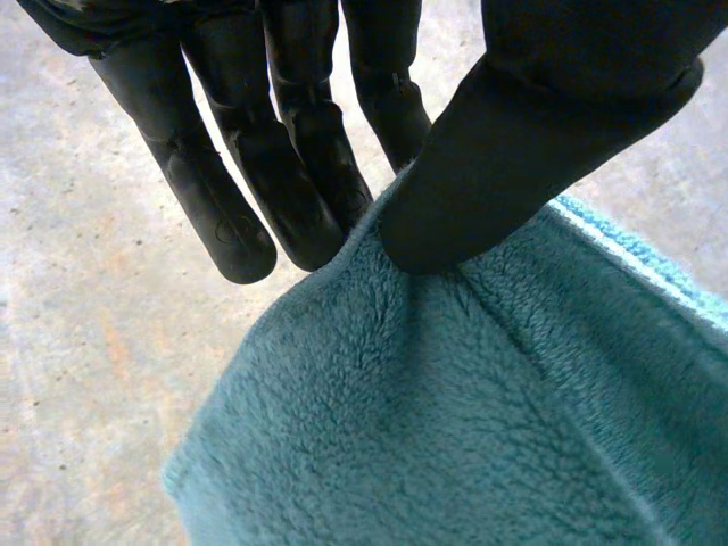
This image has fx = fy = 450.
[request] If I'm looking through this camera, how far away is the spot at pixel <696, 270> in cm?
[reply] around 85.7 centimetres
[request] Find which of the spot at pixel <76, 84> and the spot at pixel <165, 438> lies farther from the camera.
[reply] the spot at pixel <76, 84>
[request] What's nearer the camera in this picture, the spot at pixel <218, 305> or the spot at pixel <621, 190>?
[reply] the spot at pixel <218, 305>
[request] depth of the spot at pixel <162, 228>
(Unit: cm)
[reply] around 68.7 centimetres
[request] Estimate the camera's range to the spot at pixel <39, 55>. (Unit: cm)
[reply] around 71.7 centimetres
